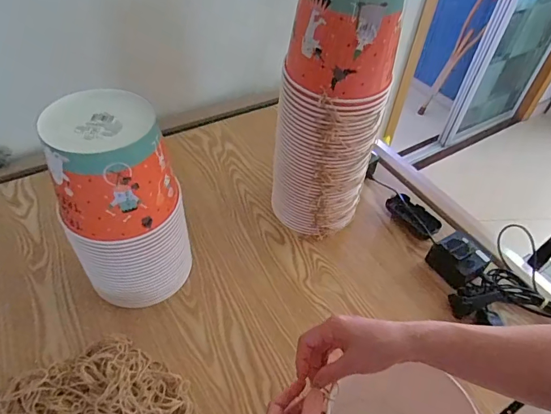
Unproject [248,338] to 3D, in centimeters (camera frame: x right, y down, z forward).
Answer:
(-4.1, 20.3, 60.8)

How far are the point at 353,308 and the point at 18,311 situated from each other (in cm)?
52.5

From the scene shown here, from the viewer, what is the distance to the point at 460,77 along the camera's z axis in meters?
2.347

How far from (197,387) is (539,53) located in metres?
2.547

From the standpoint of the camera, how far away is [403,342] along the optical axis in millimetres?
398

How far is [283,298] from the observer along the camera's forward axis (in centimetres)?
66.1

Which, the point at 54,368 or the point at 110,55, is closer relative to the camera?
the point at 54,368

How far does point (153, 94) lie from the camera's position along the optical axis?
1066mm

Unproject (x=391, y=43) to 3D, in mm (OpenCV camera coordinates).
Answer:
(146, -206, 508)

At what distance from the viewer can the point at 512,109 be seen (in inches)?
95.53

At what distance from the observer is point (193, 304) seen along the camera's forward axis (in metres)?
0.637

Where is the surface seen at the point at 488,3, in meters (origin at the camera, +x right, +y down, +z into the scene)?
(1.057, -1.011, 2.000)

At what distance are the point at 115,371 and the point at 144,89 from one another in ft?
2.489

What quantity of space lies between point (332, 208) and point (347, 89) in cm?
22.6

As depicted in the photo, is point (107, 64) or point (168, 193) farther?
point (107, 64)

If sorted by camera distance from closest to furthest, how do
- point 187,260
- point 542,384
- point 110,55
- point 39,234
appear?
point 542,384
point 187,260
point 39,234
point 110,55

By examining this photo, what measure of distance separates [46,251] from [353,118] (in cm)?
55.7

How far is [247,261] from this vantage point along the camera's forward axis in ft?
2.303

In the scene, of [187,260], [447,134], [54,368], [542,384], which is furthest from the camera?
[447,134]

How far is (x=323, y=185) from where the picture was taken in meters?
0.649

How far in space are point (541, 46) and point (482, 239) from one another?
2.024 m

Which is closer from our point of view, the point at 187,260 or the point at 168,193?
the point at 168,193

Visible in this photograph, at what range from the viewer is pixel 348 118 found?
1.836 feet
